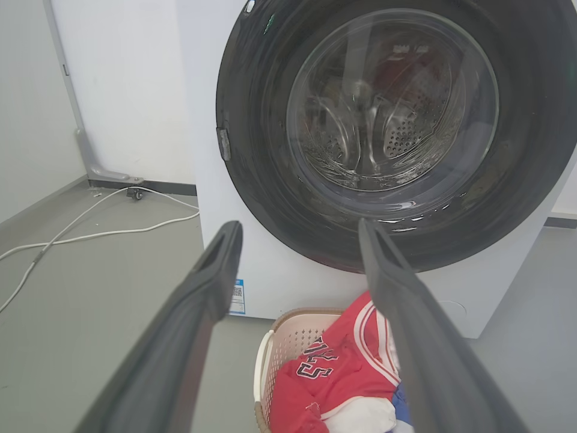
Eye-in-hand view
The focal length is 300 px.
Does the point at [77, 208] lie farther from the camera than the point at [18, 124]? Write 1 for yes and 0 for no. 1
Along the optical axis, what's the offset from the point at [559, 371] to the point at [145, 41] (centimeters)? 36.3
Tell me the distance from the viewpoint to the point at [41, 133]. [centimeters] 99.8
